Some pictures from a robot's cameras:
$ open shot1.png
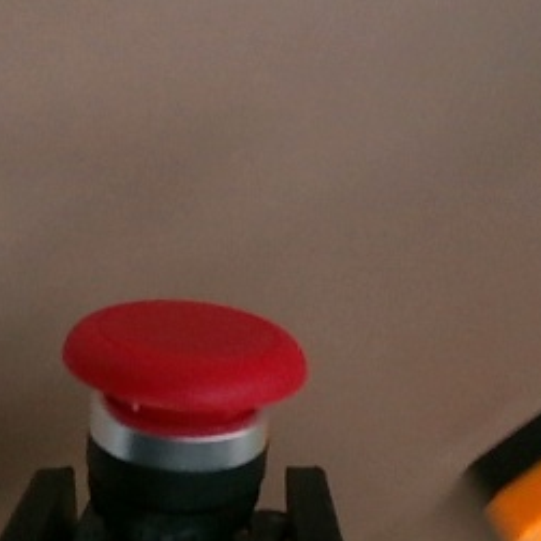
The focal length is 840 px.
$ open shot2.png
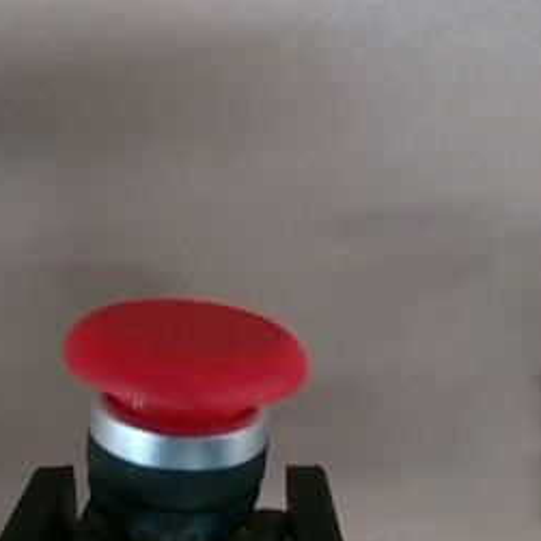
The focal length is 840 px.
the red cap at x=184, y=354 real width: 38 millimetres
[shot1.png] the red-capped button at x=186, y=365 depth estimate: 126 millimetres
